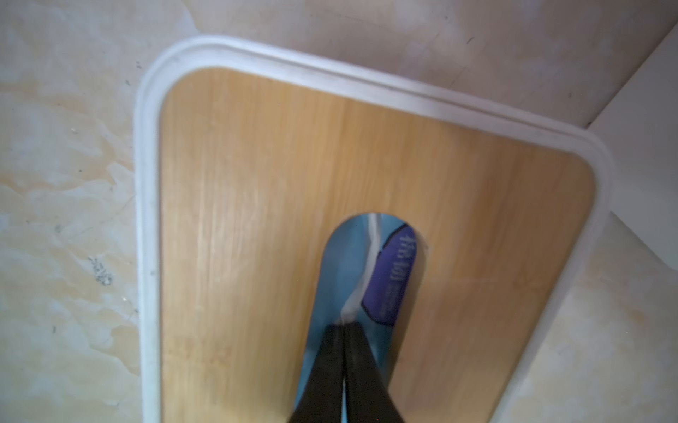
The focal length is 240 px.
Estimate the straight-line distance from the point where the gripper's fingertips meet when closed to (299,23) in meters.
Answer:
0.126

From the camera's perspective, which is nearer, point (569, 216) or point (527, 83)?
point (569, 216)

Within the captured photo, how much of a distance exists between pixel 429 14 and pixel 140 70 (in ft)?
0.416

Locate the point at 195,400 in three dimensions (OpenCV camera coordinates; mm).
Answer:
(-47, 58, 76)

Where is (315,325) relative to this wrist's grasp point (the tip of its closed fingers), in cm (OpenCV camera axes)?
(-0.9, -1.3, -1.4)

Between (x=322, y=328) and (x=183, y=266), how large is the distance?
4.8 centimetres

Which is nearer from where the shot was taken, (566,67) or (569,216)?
(569,216)

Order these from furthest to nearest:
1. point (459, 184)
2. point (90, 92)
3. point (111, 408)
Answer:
1. point (111, 408)
2. point (90, 92)
3. point (459, 184)

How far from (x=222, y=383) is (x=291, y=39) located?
12.4 centimetres

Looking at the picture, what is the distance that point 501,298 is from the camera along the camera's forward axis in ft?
0.241

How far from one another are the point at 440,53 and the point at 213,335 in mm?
135

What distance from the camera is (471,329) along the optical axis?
0.076m

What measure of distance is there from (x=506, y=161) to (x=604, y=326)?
184 mm

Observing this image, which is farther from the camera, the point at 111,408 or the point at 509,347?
the point at 111,408

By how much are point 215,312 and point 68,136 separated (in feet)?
0.365

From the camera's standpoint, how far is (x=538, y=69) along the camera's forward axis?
0.112m

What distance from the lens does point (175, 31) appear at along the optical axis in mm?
99

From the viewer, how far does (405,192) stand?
0.063 metres

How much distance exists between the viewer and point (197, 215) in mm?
61

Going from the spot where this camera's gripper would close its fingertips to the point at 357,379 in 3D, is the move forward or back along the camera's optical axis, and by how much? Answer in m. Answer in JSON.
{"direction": "back", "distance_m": 0.031}

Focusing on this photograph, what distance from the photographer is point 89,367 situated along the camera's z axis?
140 millimetres

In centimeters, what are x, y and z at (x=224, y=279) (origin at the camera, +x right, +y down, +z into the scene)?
(-3.2, 1.8, 6.6)

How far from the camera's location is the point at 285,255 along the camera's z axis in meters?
0.065

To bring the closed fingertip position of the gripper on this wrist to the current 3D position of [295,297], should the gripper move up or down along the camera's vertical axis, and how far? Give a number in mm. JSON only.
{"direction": "up", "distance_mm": 26}

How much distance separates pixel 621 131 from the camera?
120 mm

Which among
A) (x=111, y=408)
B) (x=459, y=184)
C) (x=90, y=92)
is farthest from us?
(x=111, y=408)

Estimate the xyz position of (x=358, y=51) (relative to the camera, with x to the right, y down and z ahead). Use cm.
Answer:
(0.8, -6.5, 10.5)
